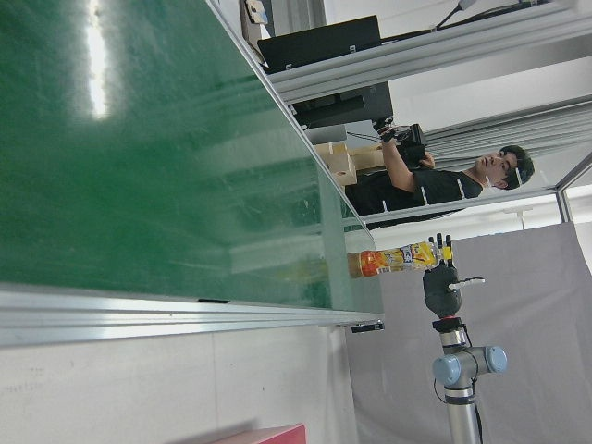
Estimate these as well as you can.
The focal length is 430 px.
**Question:** Checking: how far is the surface at column 5, row 130 from my camera right now (inches)?
**Answer:** roughly 5.9 in

**Question:** How much more remote from the camera is the surface at column 339, row 217 than the surface at column 327, row 80 (inches)?
**Answer:** roughly 5.7 in

**Question:** Measure the surface at column 2, row 57 to the surface at column 444, row 363, straight line. I need it in inches.
**Answer:** roughly 47.6 in

**Question:** Compute the depth of the surface at column 228, row 252 in camera coordinates. I need it in inches.
**Answer:** roughly 12.2 in

**Question:** How far is the surface at column 339, row 217 located from the surface at column 113, row 230 (inches)?
**Answer:** roughly 27.2 in

**Question:** Given 20 in, is the surface at column 444, row 363 nearer the camera than that? (yes/no)
**Answer:** no

**Question:** Tell me the distance from the camera to the surface at column 113, row 230. I need it in inches.
**Answer:** roughly 7.7 in

